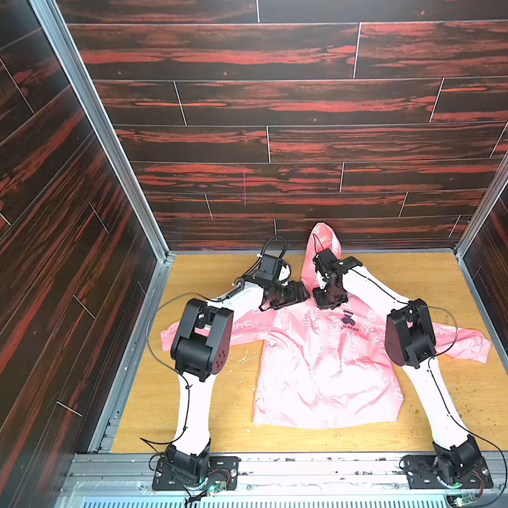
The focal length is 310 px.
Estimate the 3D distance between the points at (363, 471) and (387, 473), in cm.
5.7
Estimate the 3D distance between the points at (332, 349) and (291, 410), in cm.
21.5
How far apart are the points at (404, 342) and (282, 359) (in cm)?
40.3
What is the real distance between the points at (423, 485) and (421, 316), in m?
0.421
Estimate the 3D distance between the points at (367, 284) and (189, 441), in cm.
50.9
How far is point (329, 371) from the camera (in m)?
0.886
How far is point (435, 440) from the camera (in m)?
0.677
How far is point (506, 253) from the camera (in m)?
0.984
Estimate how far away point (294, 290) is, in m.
0.919
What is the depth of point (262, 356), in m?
0.934
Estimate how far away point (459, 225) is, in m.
1.163
